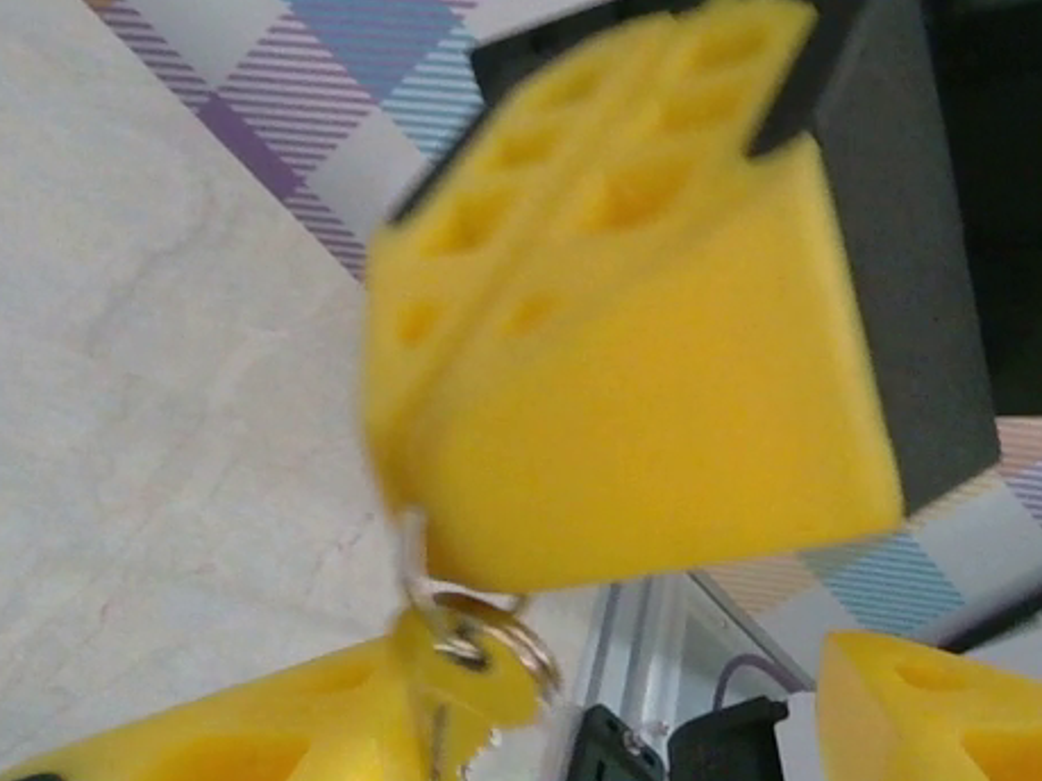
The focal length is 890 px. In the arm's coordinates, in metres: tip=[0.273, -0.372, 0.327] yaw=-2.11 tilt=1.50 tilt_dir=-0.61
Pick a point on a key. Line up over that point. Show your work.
Key: at (484, 673)
Going straight down, the gripper lands at: (632, 678)
Offset right in the image ≈ -0.023 m
Offset up in the image ≈ -0.015 m
Image right, in the arm's axes = (cos(yaw), sin(yaw)) = (cos(-2.11), sin(-2.11)) = (-0.513, -0.858)
Image up, in the arm's axes = (-sin(yaw), cos(yaw)) = (0.858, -0.513)
Move = offset right × image right + offset up × image up = -0.023 × (-0.513, -0.858) + (-0.015) × (0.858, -0.513) = (-0.001, 0.027) m
Goal = tip + move = (0.273, -0.372) + (-0.001, 0.027) = (0.272, -0.345) m
Length of the move = √((-0.001)² + 0.027²) = 0.027 m
Lined up to begin with (within 0.02 m)? 0.027 ≥ 0.02, so no
